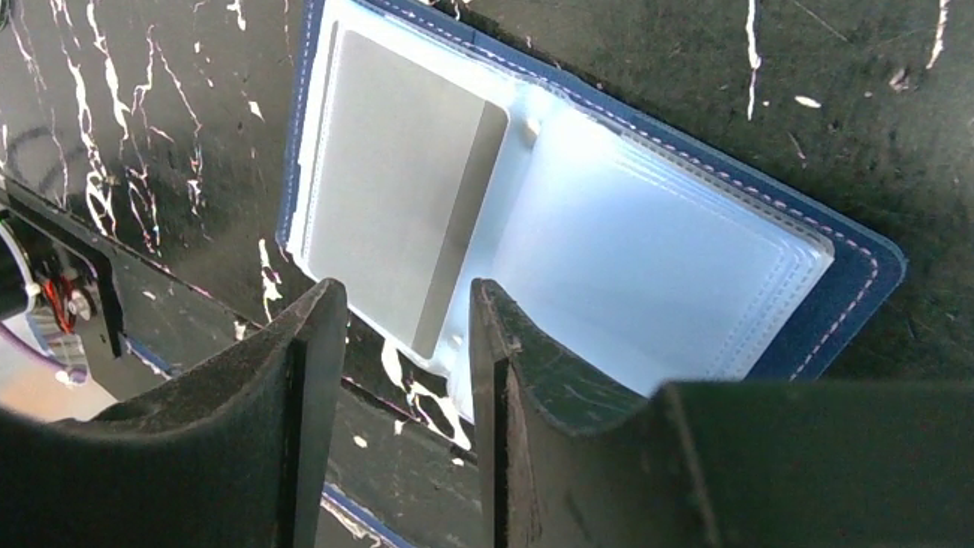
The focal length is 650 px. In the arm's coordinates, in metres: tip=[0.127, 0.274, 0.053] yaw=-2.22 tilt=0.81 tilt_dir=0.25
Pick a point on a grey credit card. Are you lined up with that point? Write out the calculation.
Grey credit card: pixel (400, 187)
Where the gripper would land if lowered straight down: (475, 249)
Offset right in the image ≈ -0.024 m
Offset up in the image ≈ 0.012 m
Image right, in the arm's axes = (cos(yaw), sin(yaw)) = (cos(-2.22), sin(-2.22)) = (-0.605, -0.797)
Image up, in the arm's axes = (-sin(yaw), cos(yaw)) = (0.797, -0.605)
Move = offset right × image right + offset up × image up = -0.024 × (-0.605, -0.797) + 0.012 × (0.797, -0.605) = (0.024, 0.012) m
Target = tip + move = (0.127, 0.274) + (0.024, 0.012) = (0.151, 0.286) m
Distance to move = √(0.024² + 0.012²) = 0.027 m
Lined up (within 0.02 m)? 0.027 ≥ 0.02, so no
